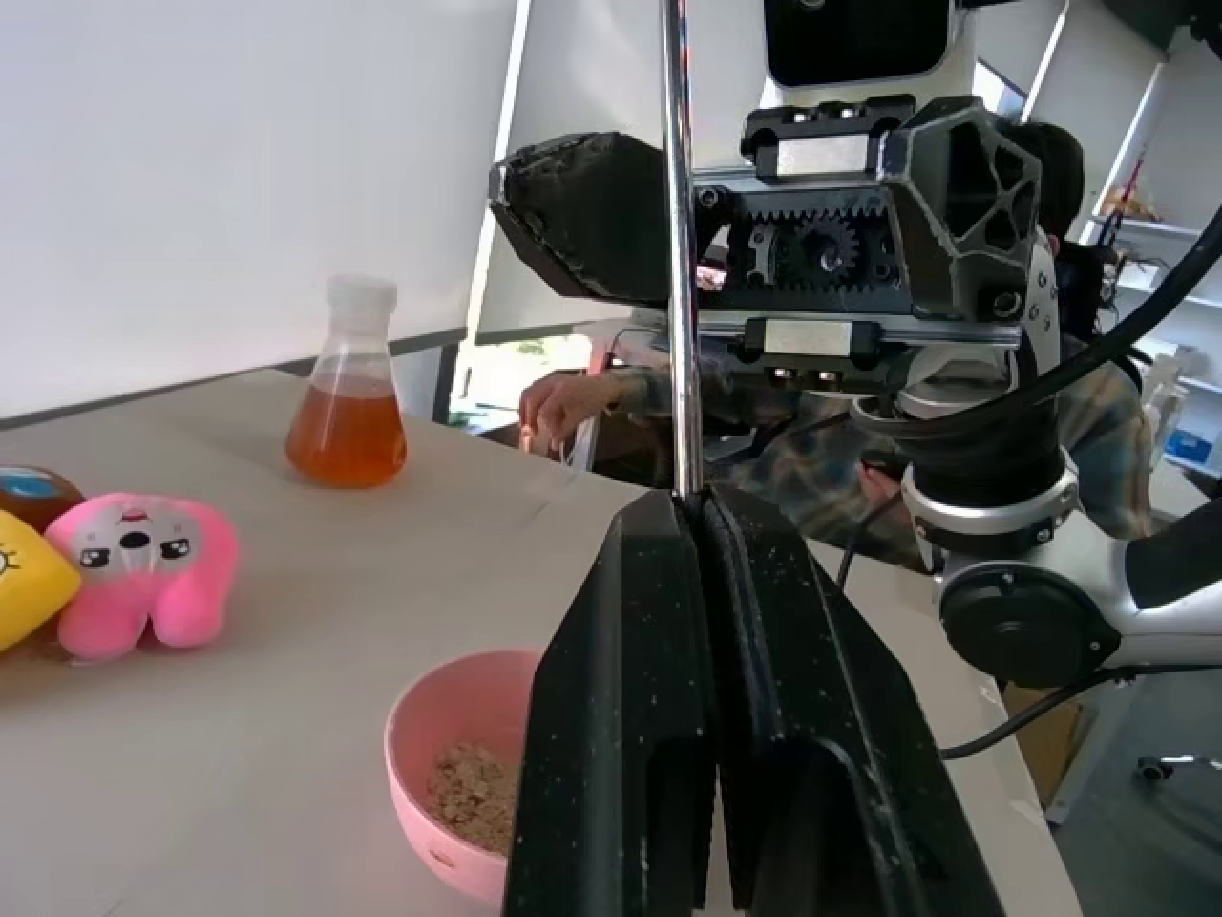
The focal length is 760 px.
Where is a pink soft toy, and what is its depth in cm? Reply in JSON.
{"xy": [151, 566], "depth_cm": 39.3}
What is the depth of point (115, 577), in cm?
38.5
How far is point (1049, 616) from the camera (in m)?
0.295
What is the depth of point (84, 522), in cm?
39.6
